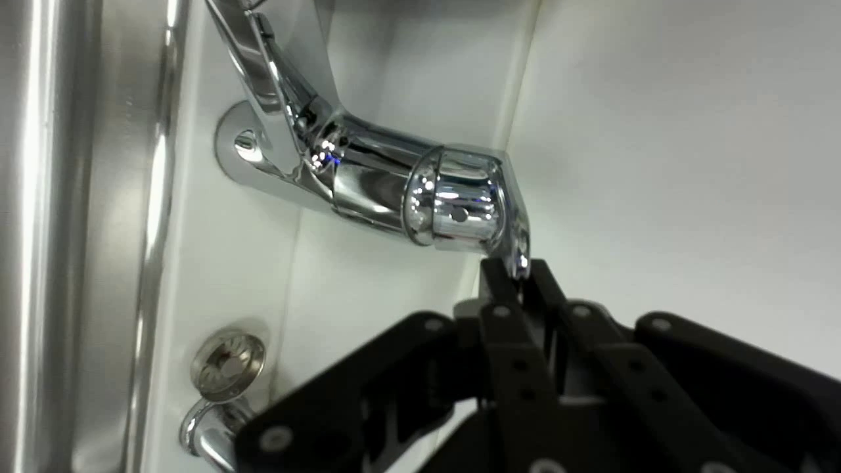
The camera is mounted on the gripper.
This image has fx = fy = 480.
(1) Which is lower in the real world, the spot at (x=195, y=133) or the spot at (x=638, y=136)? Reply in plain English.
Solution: It's the spot at (x=195, y=133).
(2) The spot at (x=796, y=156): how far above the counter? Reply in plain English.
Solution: It's 28.6 centimetres up.
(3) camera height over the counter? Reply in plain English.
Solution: It's 29.8 centimetres up.
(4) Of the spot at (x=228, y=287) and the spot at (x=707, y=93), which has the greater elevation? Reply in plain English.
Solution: The spot at (x=707, y=93) is higher.
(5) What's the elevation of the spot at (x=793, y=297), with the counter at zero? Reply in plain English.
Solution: Its height is 30.3 centimetres.
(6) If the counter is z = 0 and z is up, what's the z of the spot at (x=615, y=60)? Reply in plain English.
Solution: It's 19.7 centimetres up.
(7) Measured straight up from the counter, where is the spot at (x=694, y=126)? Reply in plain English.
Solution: Its height is 24.3 centimetres.
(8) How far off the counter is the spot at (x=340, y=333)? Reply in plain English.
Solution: Its height is 5.3 centimetres.
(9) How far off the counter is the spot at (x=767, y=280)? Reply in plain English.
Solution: It's 29.1 centimetres up.
